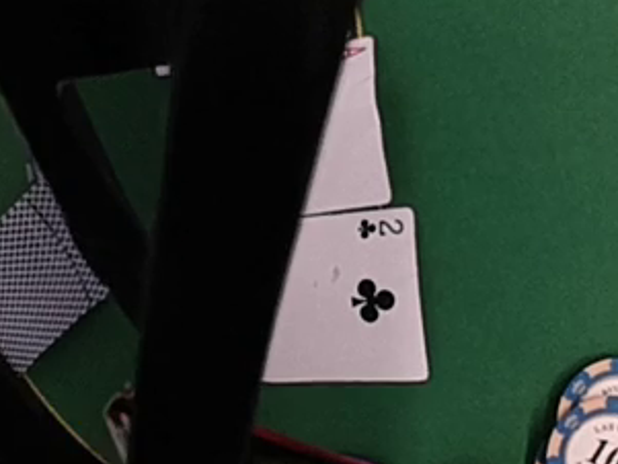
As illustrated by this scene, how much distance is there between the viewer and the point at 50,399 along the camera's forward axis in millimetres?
313

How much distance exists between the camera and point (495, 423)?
23.1 centimetres

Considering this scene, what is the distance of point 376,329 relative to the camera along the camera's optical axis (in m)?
0.243

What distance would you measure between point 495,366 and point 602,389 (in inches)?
1.49

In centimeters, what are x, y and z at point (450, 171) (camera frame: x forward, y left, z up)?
(23.2, -4.8, 2.0)

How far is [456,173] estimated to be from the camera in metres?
0.232

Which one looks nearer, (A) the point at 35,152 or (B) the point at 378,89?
(A) the point at 35,152

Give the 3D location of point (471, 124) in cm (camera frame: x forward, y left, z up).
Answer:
(22.9, -5.4, 3.6)

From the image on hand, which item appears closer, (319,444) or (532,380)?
(532,380)

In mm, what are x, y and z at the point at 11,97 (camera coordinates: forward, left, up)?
(113, 52, 23)

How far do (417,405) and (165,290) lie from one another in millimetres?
205

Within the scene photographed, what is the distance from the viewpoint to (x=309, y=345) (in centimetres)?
25.5

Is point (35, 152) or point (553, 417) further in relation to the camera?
point (553, 417)

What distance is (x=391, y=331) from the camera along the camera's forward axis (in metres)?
0.241

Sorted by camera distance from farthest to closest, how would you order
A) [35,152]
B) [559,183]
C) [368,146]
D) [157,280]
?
[368,146] → [559,183] → [35,152] → [157,280]

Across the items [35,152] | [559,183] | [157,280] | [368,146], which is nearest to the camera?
[157,280]

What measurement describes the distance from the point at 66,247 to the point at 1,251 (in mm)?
39

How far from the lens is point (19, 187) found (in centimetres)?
31.2

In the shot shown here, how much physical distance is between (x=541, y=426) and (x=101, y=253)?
0.553 feet

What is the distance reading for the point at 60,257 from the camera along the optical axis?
11.80 inches

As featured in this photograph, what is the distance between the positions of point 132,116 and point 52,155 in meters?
0.173

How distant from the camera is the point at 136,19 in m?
0.113

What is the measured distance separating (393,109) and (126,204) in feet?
0.452
